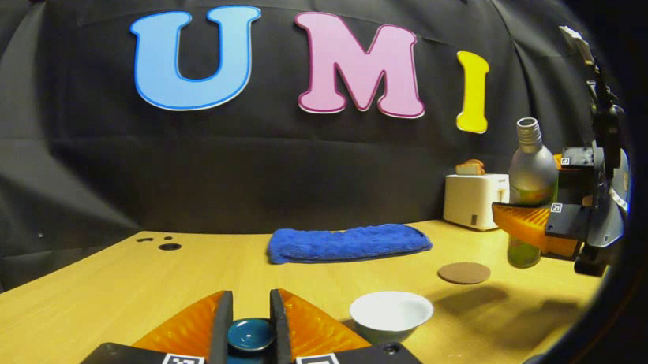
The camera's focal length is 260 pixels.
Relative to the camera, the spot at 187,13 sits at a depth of 436 millimetres.
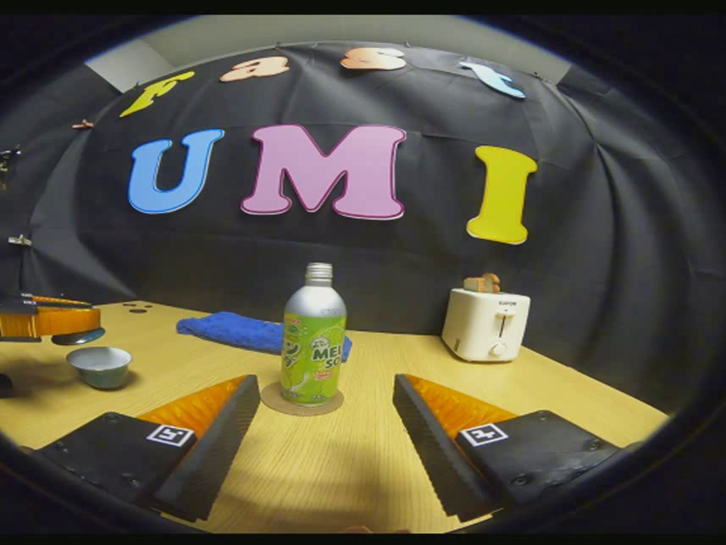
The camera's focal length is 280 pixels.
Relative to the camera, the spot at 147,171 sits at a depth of 520 millimetres.
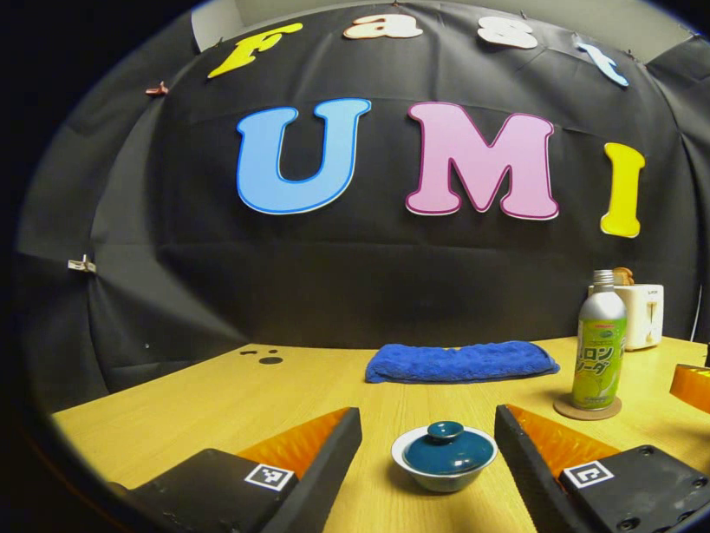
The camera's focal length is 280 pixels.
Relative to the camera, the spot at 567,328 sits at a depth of 540 millimetres.
